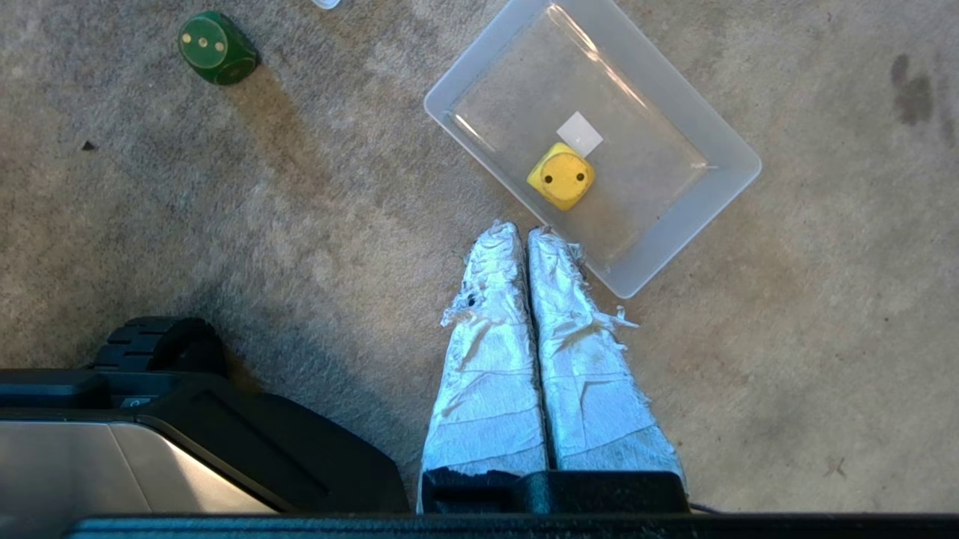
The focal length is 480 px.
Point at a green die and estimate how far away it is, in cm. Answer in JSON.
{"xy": [218, 51], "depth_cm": 43.9}
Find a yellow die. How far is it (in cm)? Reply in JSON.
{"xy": [560, 177], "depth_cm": 45.5}
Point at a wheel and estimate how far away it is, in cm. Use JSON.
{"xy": [161, 343], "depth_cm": 44.3}
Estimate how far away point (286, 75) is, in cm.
49.1
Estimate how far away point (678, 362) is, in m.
0.545
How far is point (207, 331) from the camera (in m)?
0.509
